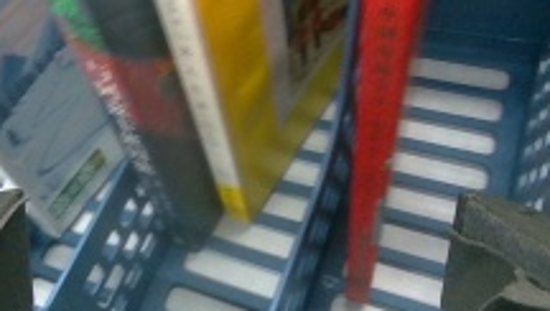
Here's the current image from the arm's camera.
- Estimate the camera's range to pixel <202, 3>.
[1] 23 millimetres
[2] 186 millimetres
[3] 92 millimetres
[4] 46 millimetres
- 2
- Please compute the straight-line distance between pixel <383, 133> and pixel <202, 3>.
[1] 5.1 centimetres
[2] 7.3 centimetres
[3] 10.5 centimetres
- 2
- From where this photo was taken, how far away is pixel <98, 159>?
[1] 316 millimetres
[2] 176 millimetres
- 1
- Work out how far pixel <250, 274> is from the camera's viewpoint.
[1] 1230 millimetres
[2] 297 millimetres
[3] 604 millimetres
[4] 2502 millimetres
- 2
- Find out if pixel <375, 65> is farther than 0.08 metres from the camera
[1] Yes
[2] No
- 1
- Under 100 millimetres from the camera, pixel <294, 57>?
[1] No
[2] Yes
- 1
